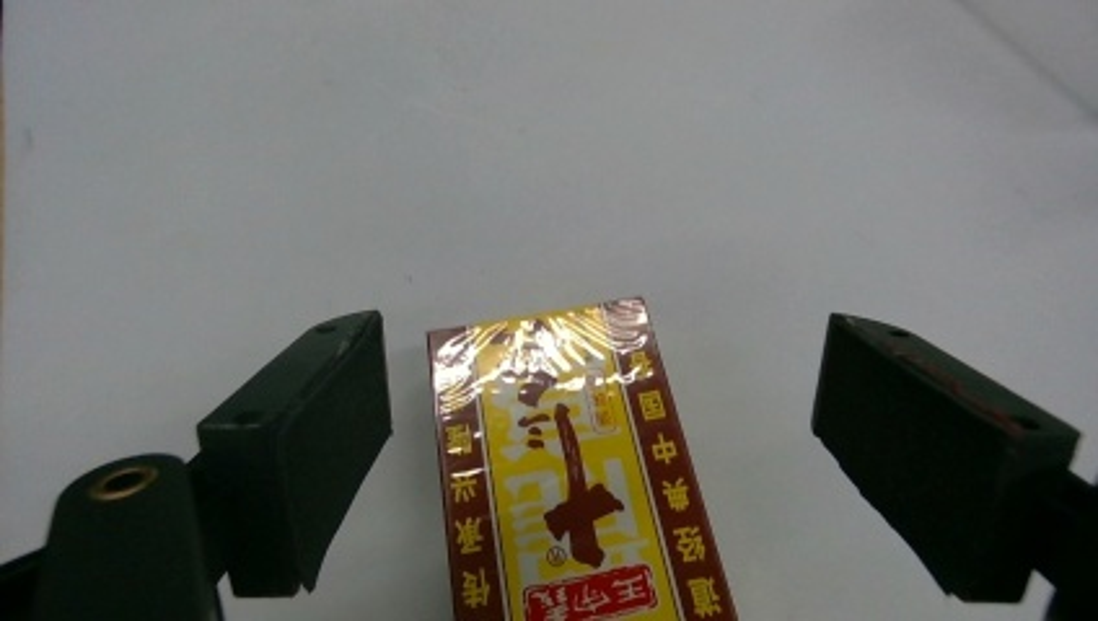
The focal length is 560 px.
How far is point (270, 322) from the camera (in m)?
0.179
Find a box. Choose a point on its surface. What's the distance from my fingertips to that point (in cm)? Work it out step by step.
Where the fingertips would meet: pixel (597, 348), depth ≈ 11.4 cm
Box: pixel (581, 542), depth ≈ 12.6 cm
Forward = object depth - fingertip depth = 12.6 - 11.4 = 1.2 cm
Right of the fingertips ≈ -0.2 cm
Down from the fingertips ≈ 4.5 cm
Distance = sqrt(forward^2 + right^2 + down^2) = sqrt(1.2^2 + (-0.2)^2 + 4.5^2) = 4.7 cm
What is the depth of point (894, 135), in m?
0.212
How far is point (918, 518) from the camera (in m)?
0.077
